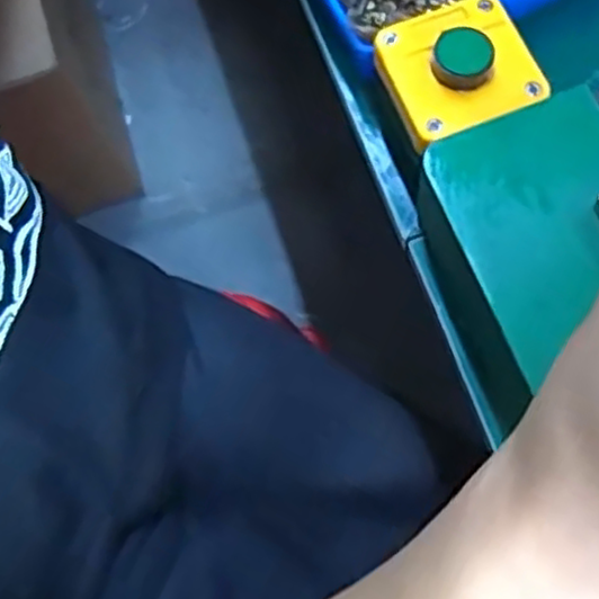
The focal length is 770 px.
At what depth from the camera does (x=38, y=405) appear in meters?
0.424

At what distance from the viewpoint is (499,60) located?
34.7 centimetres

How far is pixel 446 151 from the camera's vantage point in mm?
339

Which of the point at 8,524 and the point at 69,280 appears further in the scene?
the point at 69,280

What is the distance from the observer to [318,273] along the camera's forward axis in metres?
1.163

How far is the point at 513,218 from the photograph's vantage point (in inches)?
12.97

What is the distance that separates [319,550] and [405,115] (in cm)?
24.2

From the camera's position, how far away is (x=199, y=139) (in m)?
1.207

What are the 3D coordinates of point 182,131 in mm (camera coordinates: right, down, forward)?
(-184, -270, 1211)

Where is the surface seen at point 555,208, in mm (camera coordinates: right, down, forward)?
(112, -40, 328)

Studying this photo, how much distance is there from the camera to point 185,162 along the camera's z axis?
1.199 m

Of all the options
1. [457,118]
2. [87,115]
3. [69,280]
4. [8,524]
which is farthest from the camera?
[87,115]

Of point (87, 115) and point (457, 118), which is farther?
point (87, 115)

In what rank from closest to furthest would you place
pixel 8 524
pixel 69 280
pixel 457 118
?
1. pixel 457 118
2. pixel 8 524
3. pixel 69 280

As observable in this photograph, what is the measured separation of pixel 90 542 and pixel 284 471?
0.128 metres

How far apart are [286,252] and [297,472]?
0.695 meters

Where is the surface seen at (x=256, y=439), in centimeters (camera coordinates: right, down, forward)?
(-2.6, 8.6, 52.2)

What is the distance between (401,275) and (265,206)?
242mm

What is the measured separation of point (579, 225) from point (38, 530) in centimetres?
29.6

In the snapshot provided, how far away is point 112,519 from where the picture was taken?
427mm

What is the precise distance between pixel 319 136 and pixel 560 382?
958mm

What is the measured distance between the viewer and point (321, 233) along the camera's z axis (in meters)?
1.161
